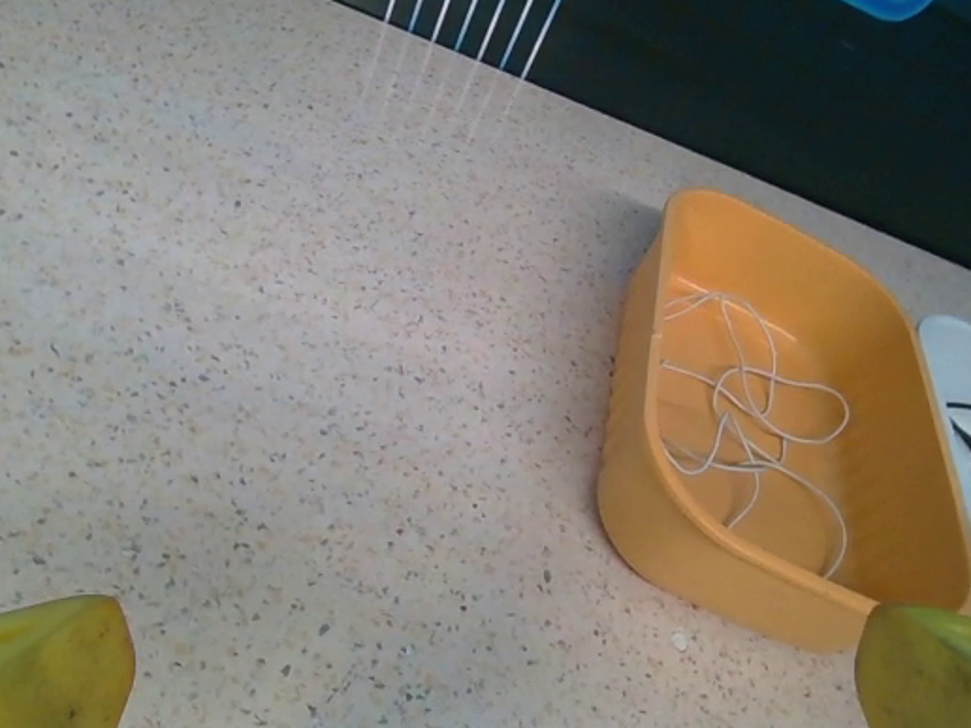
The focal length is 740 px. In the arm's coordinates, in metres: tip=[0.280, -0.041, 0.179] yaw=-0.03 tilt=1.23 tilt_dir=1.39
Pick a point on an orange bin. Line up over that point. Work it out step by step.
Orange bin: at (652, 471)
Spot straight below the gripper: below the picture
Offset right in the picture ≈ 0.110 m
Offset up in the picture ≈ 0.122 m
Picture right, in the arm's axes = (cos(yaw), sin(yaw)) = (cos(-0.03), sin(-0.03)) = (1.000, -0.030)
Picture up, in the arm's axes = (-sin(yaw), cos(yaw)) = (0.030, 1.000)
Move = offset right * picture right + offset up * picture up = 0.110 * (1.000, -0.030) + 0.122 * (0.030, 1.000) = (0.114, 0.119) m
New position = tip + move = (0.280, -0.041) + (0.114, 0.119) = (0.394, 0.078) m
Length of the move = sqrt(0.114^2 + 0.119^2) = 0.165 m
Lined up before moving (within 0.02 m)? 0.165 >= 0.02, so no
